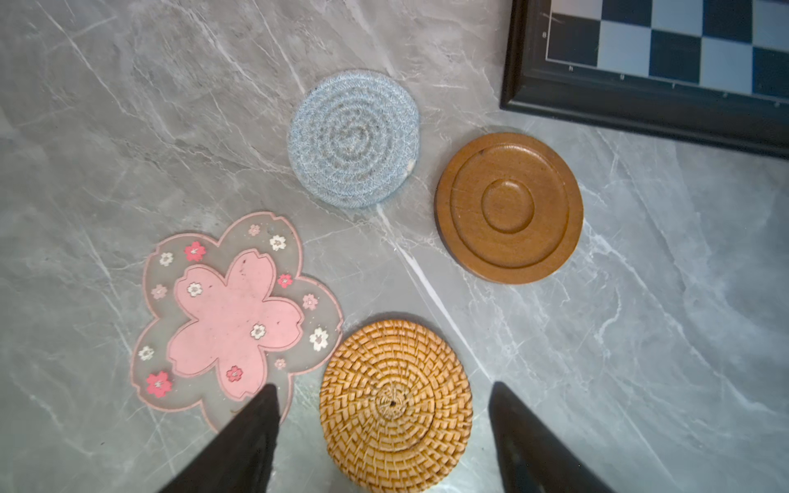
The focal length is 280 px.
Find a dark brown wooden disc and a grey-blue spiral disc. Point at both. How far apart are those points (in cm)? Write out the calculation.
Dark brown wooden disc: at (508, 206), depth ≈ 21.4 cm
Grey-blue spiral disc: at (354, 139), depth ≈ 22.2 cm
Difference across the image ≈ 13.1 cm
Depth difference = 22.2 - 21.4 = 0.8 cm
Total distance = sqrt(difference across the image^2 + depth difference^2) = sqrt(13.1^2 + 0.8^2) = 13.1 cm
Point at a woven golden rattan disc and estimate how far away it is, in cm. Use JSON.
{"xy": [395, 401], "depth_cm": 19.6}
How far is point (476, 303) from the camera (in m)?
0.210
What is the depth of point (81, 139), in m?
0.224
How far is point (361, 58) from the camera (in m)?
0.234
